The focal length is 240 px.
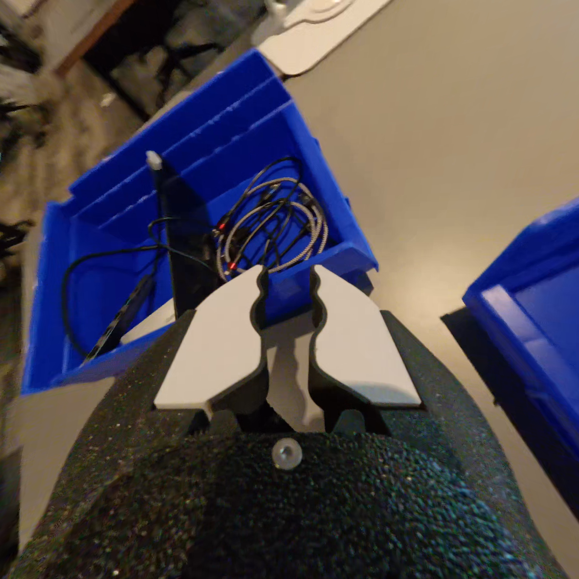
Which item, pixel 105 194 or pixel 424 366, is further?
pixel 105 194

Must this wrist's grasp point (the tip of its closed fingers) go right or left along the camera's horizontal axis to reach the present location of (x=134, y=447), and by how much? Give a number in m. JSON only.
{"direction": "left", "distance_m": 0.034}

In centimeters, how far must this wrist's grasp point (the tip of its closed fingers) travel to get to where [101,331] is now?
24.4

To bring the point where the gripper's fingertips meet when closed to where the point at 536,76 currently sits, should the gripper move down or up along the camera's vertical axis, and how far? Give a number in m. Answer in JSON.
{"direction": "up", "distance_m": 0.180}

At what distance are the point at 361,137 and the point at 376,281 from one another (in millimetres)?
166

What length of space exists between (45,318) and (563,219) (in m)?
0.371

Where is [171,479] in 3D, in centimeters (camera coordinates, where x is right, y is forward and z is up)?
(-2.2, 4.6, -3.6)

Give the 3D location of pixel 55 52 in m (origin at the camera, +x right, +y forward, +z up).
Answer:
(-1.053, 1.095, 1.066)

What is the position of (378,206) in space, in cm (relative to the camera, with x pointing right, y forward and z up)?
(8.7, 23.8, 8.2)

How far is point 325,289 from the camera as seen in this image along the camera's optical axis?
0.353 feet

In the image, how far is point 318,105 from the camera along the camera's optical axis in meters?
0.303

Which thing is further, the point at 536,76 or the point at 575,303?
the point at 536,76

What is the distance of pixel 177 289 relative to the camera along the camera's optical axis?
0.201 metres

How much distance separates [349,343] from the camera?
8.2cm

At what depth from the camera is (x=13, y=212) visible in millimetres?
2586

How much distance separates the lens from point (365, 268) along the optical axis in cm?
17.7

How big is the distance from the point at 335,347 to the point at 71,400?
408mm

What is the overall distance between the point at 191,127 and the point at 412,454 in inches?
12.01

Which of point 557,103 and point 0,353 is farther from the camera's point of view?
point 0,353

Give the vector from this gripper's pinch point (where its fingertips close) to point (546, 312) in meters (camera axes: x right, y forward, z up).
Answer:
(0.178, 0.025, -0.026)

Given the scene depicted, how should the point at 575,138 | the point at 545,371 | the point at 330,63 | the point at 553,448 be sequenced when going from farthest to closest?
the point at 330,63 > the point at 575,138 > the point at 553,448 > the point at 545,371

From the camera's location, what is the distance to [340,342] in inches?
3.22

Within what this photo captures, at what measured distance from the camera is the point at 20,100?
2680mm

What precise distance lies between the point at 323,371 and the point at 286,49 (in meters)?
0.463

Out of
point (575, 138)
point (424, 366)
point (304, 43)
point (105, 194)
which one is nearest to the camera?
point (424, 366)

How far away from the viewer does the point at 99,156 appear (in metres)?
2.207

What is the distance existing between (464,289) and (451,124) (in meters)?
0.164
